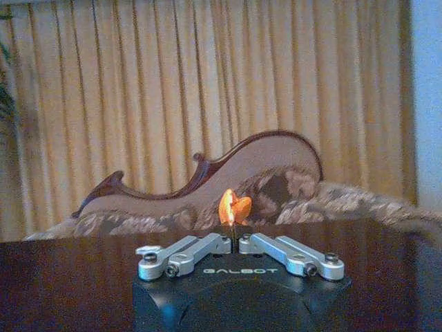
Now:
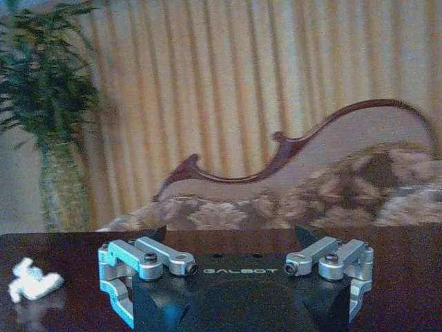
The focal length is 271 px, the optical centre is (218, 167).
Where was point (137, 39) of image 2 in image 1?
[63, 52]
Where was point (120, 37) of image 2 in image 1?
[44, 48]
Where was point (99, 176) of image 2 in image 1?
[8, 191]
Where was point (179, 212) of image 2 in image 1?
[100, 228]
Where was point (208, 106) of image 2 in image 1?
[135, 125]
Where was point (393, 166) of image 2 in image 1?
[287, 185]
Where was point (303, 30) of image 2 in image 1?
[223, 66]
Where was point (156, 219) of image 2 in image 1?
[75, 235]
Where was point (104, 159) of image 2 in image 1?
[16, 173]
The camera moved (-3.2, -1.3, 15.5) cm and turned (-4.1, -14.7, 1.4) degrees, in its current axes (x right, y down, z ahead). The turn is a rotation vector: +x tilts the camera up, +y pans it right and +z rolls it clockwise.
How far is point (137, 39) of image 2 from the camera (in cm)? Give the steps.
Same point in image 1: (63, 52)
Lens distortion: small
Corrected for the turn = (63, 52) rotated by (4.1, 14.7, -1.4) degrees = (139, 45)
Parallax in y = 45 - 39 = 6 px, too small to triangulate
Depth by eye ≈ 235.1 cm
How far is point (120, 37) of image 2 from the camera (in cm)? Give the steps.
Same point in image 1: (44, 48)
Lens distortion: small
Corrected for the turn = (44, 48) rotated by (4.1, 14.7, -1.4) degrees = (124, 43)
Parallax in y = 43 - 37 = 6 px, too small to triangulate
Depth by eye ≈ 239.1 cm
